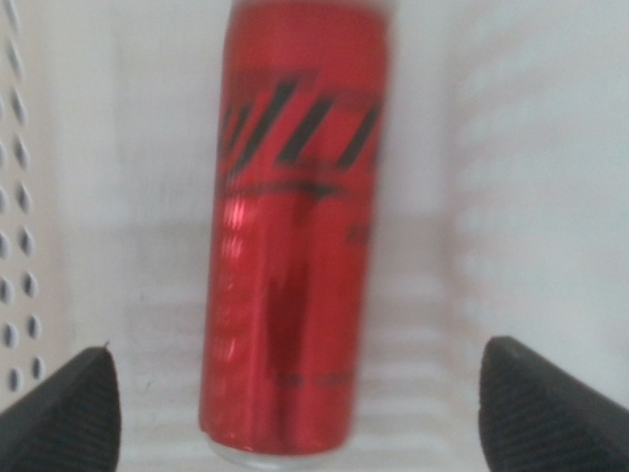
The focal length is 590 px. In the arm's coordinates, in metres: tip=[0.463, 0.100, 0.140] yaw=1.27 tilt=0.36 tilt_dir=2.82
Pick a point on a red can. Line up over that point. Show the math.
Red can: pixel (291, 249)
Going straight down, the gripper lands at: (294, 327)
Error right in the image ≈ 0.000 m
Error up in the image ≈ 0.024 m
Image right, in the arm's axes = (cos(yaw), sin(yaw)) = (cos(1.27), sin(1.27)) = (0.296, 0.955)
Image up, in the arm's axes = (-sin(yaw), cos(yaw)) = (-0.955, 0.296)
Move = error right × image right + error up × image up = 0.000 × (0.296, 0.955) + 0.024 × (-0.955, 0.296) = (-0.023, 0.007) m
Target = tip + move = (0.463, 0.100) + (-0.023, 0.007) = (0.440, 0.107) m
Length of the move = √((-0.023)² + 0.007²) = 0.024 m
Lined up before moving (within 0.02 m)? 0.024 ≥ 0.02, so no
